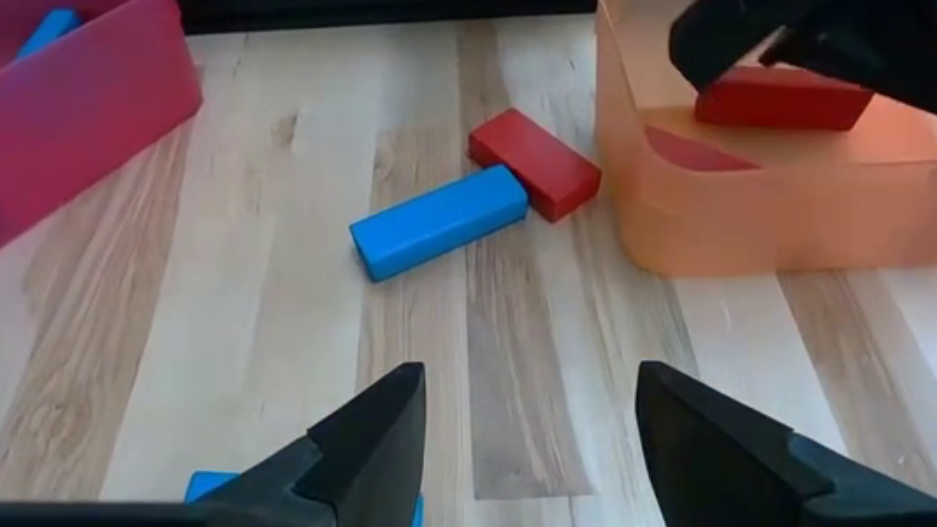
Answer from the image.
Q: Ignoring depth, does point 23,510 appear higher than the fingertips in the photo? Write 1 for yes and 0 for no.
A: 0.
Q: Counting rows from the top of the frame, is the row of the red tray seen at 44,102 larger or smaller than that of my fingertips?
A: The row number is smaller for the red tray seen at 44,102.
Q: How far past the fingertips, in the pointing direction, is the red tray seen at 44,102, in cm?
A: Looks like 15.9 centimeters.
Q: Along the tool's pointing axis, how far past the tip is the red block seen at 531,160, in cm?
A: About 17.1 centimeters.
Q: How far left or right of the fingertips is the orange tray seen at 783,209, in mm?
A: Maybe 103 millimeters to the right.
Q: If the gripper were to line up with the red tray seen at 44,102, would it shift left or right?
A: I'd say left.
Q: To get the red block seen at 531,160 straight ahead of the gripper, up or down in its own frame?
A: It's up in the gripper's frame.
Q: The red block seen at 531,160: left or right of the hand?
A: From what I can see, right.
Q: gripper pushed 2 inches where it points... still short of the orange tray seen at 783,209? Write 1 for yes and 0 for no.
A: 1
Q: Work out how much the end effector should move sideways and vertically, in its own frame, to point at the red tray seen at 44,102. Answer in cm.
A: It's 19.6 centimeters to the left and 4.7 centimeters up.
